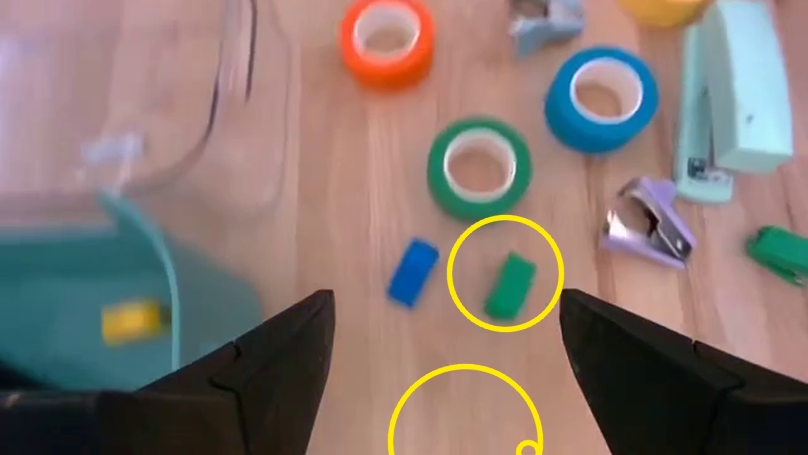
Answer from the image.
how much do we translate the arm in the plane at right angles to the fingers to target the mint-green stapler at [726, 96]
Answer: Right 0.164 m, up 0.049 m
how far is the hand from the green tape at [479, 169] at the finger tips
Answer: Approx. 0.167 m
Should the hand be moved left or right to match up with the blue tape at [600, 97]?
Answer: Right
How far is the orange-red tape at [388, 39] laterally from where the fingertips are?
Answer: Left 0.023 m
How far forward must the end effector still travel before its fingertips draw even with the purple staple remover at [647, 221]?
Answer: Approx. 0.131 m
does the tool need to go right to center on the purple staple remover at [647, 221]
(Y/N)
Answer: Y
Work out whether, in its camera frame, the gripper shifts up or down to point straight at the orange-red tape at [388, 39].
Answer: Up
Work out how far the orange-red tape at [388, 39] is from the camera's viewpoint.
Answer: Approx. 0.264 m
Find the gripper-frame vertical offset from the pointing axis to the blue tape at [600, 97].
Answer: Up 0.047 m
